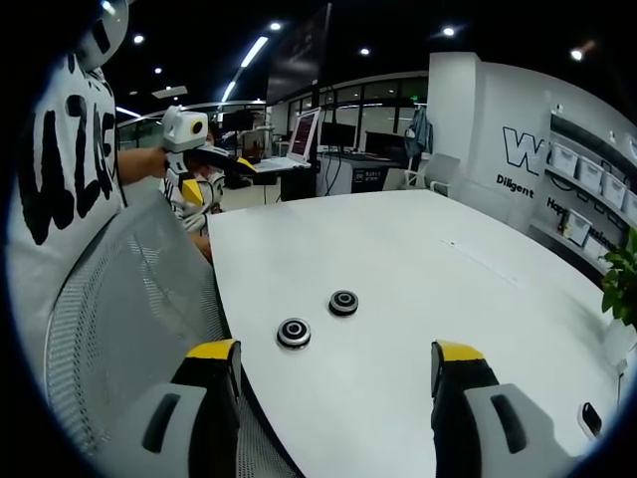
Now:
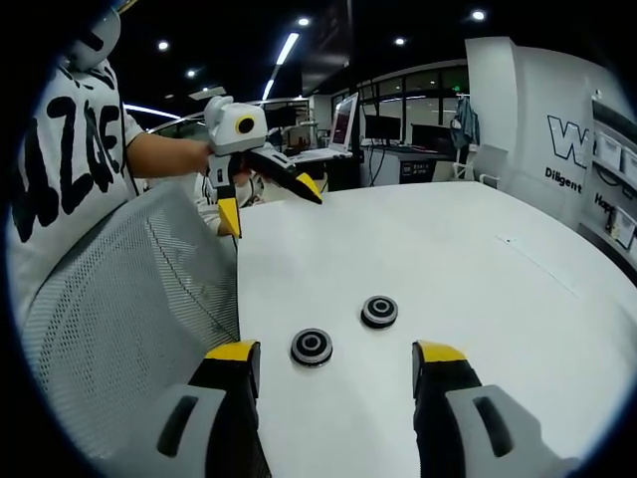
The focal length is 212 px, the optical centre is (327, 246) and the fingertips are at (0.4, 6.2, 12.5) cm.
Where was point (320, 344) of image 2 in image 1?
[301, 329]
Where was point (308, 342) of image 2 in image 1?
[291, 328]
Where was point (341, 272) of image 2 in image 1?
[308, 271]
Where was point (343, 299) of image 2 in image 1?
[311, 292]
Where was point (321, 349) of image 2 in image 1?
[302, 333]
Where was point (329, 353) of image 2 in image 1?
[308, 336]
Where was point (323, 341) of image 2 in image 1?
[303, 327]
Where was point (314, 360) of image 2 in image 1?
[298, 342]
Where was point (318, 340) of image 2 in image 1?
[300, 326]
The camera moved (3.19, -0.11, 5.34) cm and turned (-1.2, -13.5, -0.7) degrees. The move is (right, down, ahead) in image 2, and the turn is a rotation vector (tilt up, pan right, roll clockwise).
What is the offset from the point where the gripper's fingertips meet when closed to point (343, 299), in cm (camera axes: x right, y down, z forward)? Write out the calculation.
In image 1: (311, 292)
Lens distortion: small
Corrected for the turn = (311, 292) rotated by (1.2, 13.5, 0.7) degrees = (361, 288)
Parallax in x = 361 - 343 = 18 px
Pixels from centre = 361 - 327 = 34 px
Depth = (focal length × move right - pixels from centre × move ahead) / parallax = (212 × 3.19 - 34 × 5.34) / 18 = (676.28 - 181.56) / 18 = 494.72 / 18 = 27.5 cm
Right of the camera ≈ 2.1 cm
Down from the camera ≈ 7.0 cm
Offset = (right, down, depth) - fingertips = (2.1, 7.0, 27.5) - (0.4, 6.2, 12.5) = (1.7, 0.8, 15.0) cm
Between the fingers? no
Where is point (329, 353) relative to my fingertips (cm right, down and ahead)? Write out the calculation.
In image 1: (308, 336)
Lens distortion: too large to triangulate
Depth by eye ≈ 19.5 cm
Right of the camera ≈ 0.2 cm
Down from the camera ≈ 10.8 cm
Offset = (right, down, depth) - fingertips = (0.2, 10.8, 19.5) - (0.4, 6.2, 12.5) = (-0.2, 4.6, 7.0) cm
Between the fingers? no
